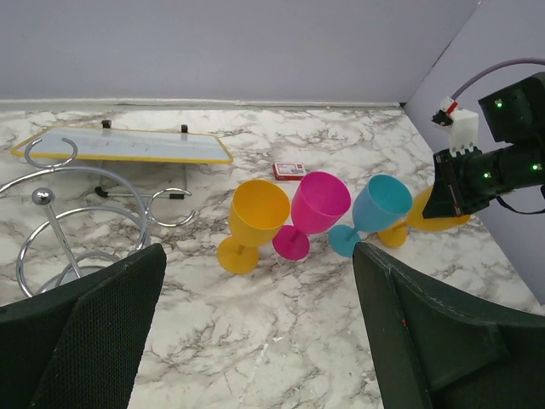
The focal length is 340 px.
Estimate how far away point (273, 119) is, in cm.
82.3
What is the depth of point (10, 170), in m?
0.556
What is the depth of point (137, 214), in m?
0.579
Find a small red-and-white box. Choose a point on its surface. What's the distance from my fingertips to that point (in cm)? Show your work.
Where the fingertips would meet: pixel (259, 250), depth ≈ 14.9 cm
Small red-and-white box: pixel (284, 170), depth ≈ 71.8 cm
Ahead = object depth - fingertip depth = 71.8 - 14.9 = 56.9 cm
Right of the fingertips ≈ 2.7 cm
Down from the fingertips ≈ -10.0 cm
Distance = √(ahead² + right² + down²) = √(56.9² + 2.7² + (-10.0)²) = 57.8 cm
